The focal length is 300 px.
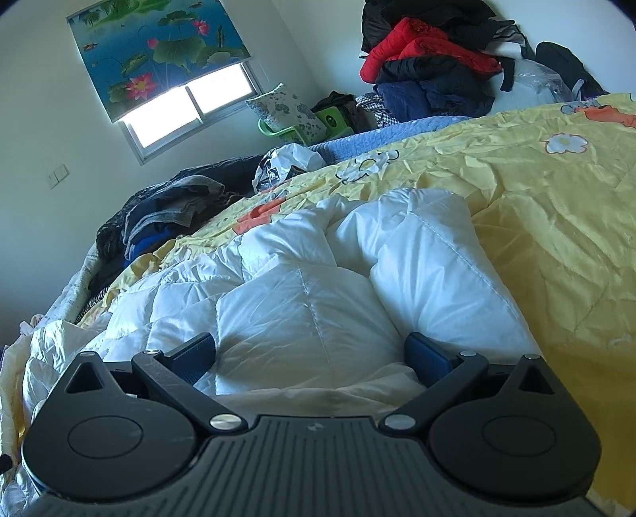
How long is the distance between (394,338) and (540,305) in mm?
80

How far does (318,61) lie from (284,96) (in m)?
0.675

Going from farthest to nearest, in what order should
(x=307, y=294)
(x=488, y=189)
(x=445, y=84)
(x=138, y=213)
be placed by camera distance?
(x=445, y=84)
(x=138, y=213)
(x=488, y=189)
(x=307, y=294)

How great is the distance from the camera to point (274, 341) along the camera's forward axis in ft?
0.379

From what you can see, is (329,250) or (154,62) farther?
(154,62)

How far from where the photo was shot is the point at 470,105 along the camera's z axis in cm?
98.9

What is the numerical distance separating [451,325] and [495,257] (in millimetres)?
86

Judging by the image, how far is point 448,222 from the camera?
0.151 m

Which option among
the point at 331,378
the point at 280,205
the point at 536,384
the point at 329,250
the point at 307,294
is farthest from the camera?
the point at 280,205

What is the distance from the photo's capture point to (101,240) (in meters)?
0.807

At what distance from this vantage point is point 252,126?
6.822 feet

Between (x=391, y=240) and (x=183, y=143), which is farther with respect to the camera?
(x=183, y=143)

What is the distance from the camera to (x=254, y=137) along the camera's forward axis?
2.105 m

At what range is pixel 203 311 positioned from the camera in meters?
0.157

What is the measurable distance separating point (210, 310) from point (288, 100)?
209.0cm

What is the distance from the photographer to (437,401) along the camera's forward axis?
0.063m

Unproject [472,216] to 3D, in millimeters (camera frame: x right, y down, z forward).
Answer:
(122, -38, 204)

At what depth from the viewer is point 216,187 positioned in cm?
68.7

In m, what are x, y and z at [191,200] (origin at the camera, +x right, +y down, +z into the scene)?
(-0.274, -0.148, 0.615)

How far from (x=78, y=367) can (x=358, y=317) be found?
0.115 metres

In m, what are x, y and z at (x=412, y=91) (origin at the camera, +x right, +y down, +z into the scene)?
(0.411, -0.736, 1.042)

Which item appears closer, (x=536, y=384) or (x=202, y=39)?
(x=536, y=384)

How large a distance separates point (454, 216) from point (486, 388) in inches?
4.33
